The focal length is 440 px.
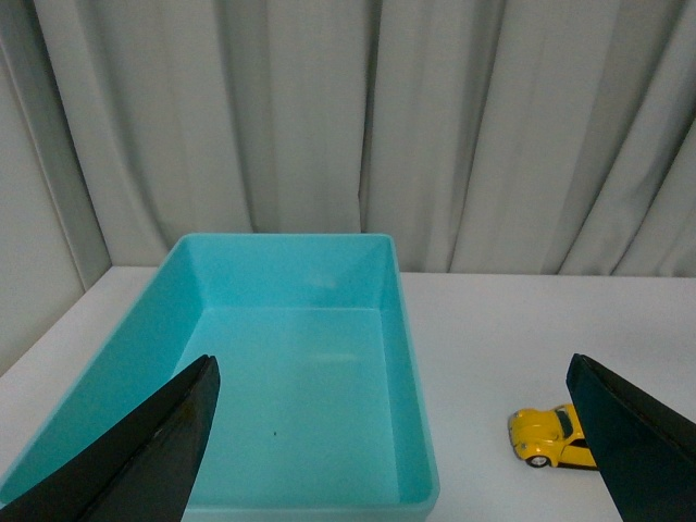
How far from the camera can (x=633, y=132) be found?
0.480m

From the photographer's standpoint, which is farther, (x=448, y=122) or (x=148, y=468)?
(x=448, y=122)

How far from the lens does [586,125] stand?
1.573 ft

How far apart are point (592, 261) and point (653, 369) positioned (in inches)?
7.19

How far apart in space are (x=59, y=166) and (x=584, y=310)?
2.158ft

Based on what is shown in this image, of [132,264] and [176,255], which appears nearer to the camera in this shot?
[176,255]

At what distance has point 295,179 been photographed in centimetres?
52.8

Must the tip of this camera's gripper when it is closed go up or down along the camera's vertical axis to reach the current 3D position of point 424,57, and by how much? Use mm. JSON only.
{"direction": "up", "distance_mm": 240}

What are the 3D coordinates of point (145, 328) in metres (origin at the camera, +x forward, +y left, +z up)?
(0.383, 0.179, -0.055)

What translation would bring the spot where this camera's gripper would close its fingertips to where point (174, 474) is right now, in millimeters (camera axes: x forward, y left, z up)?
(-22, 41, -17)

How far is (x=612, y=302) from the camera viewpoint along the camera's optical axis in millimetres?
552

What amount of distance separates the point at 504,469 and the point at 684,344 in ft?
0.975

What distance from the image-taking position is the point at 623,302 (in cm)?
55.2

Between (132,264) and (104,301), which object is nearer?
(104,301)

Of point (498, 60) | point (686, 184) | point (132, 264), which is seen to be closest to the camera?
point (498, 60)

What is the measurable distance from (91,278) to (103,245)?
0.052 metres

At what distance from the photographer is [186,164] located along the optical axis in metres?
0.519

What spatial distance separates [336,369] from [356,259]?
0.127 m

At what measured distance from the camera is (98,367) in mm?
311

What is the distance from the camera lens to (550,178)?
516mm

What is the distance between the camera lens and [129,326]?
1.174 ft

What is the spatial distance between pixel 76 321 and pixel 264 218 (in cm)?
25.9

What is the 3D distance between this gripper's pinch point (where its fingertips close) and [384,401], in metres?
0.324

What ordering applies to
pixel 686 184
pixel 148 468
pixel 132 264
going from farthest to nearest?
pixel 132 264, pixel 686 184, pixel 148 468

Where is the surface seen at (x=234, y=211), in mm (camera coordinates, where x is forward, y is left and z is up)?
(552, 144, 71)

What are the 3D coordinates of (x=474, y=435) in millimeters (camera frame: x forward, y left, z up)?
(380, -112, -148)

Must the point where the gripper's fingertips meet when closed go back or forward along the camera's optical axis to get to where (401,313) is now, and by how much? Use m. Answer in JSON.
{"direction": "forward", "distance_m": 0.260}
